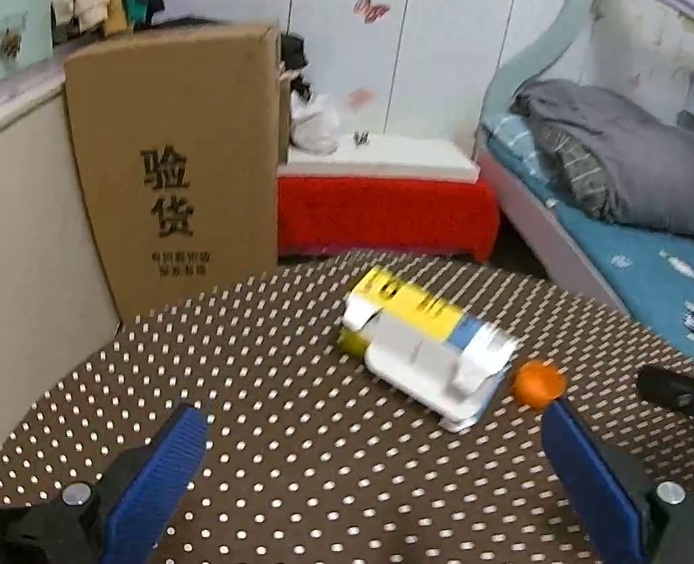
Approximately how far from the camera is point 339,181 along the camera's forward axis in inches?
48.73

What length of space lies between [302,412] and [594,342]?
0.220 m

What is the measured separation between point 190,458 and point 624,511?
0.105 m

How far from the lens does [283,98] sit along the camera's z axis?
3.658ft

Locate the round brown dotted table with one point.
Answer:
(301,513)

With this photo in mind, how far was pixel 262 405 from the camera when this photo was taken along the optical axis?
0.220 meters

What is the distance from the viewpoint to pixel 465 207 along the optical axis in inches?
52.92

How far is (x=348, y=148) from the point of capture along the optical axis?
4.469ft

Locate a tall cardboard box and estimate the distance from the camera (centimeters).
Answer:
[179,161], 78.8 centimeters

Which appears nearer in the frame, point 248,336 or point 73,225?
point 248,336

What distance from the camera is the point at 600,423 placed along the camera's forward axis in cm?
21.6

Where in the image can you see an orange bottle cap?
[537, 382]

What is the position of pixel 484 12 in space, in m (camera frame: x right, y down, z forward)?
(0.488, -0.994, 1.230)

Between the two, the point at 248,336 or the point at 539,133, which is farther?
the point at 539,133

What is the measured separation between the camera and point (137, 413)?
204 mm

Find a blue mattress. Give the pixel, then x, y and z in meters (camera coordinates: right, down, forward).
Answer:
(672,256), at (0.981, -0.083, 0.971)

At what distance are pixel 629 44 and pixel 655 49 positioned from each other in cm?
17.1

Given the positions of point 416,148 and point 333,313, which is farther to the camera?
point 416,148

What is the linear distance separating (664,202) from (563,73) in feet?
2.398

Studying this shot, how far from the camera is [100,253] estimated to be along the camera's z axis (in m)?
0.897

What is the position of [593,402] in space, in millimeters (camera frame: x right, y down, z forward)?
(160, 79, 229)

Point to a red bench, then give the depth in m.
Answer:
(389,205), 1.307 m
